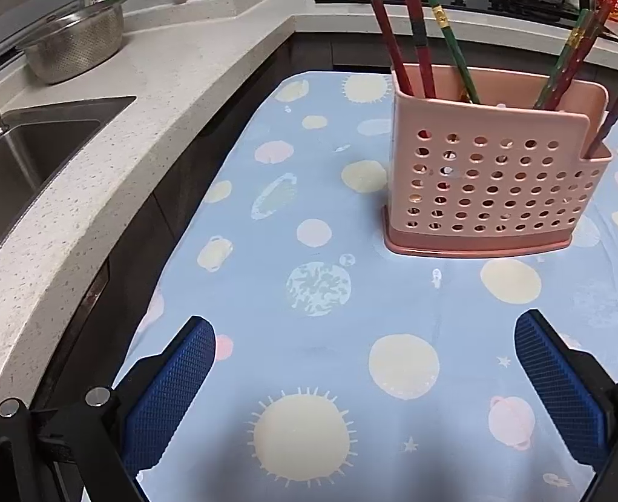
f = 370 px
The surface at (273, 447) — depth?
21.9 centimetres.

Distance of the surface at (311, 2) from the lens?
72.6 centimetres.

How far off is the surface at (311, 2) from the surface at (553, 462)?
92.1 centimetres.

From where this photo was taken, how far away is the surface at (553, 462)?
18.0 centimetres.

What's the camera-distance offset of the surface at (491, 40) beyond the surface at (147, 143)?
22.5 centimetres.

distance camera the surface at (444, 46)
62.9 centimetres.

